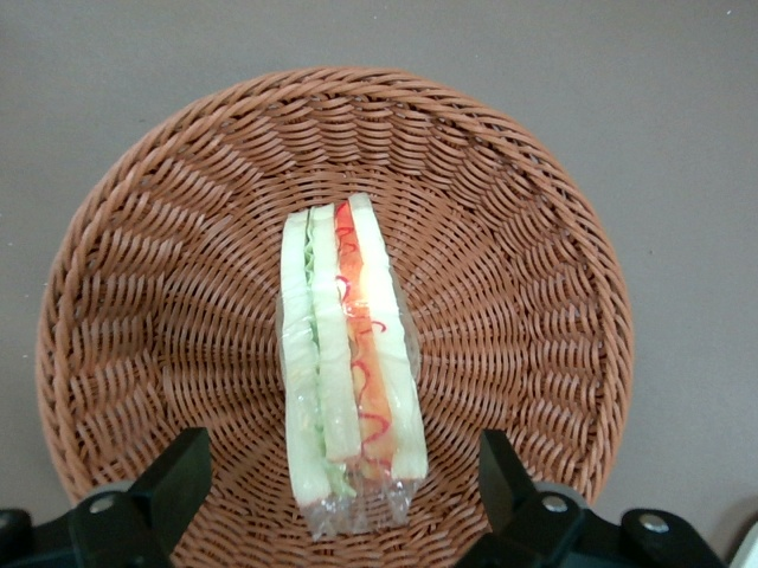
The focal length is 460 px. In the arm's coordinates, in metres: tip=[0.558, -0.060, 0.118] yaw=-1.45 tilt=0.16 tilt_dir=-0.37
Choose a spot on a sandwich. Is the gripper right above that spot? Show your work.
Sandwich: at (346, 367)
Going straight down, the gripper lands at: (348, 434)
Gap right in the picture ≈ 0.000 m
Gap up in the picture ≈ 0.022 m
Picture right, in the arm's axes = (cos(yaw), sin(yaw)) = (cos(-1.45), sin(-1.45)) = (0.121, -0.993)
Picture up, in the arm's axes = (-sin(yaw), cos(yaw)) = (0.993, 0.121)
Move = gap right × picture right + gap up × picture up = 0.000 × (0.121, -0.993) + 0.022 × (0.993, 0.121) = (0.022, 0.003) m
Goal = tip + move = (0.558, -0.060) + (0.022, 0.003) = (0.580, -0.057) m
Length of the move = √(0.022² + 0.003²) = 0.022 m
Lined up (within 0.02 m)? 0.022 ≥ 0.02, so no
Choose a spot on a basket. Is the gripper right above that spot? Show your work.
Basket: at (154, 296)
Going straight down, the gripper lands at: (348, 434)
Gap right in the picture ≈ -0.106 m
Gap up in the picture ≈ 0.048 m
Picture right, in the arm's axes = (cos(yaw), sin(yaw)) = (cos(-1.45), sin(-1.45)) = (0.121, -0.993)
Picture up, in the arm's axes = (-sin(yaw), cos(yaw)) = (0.993, 0.121)
Move = gap right × picture right + gap up × picture up = -0.106 × (0.121, -0.993) + 0.048 × (0.993, 0.121) = (0.035, 0.111) m
Goal = tip + move = (0.558, -0.060) + (0.035, 0.111) = (0.593, 0.051) m
Length of the move = √(0.035² + 0.111²) = 0.116 m
Lined up (within 0.02 m)? 0.116 ≥ 0.02, so no
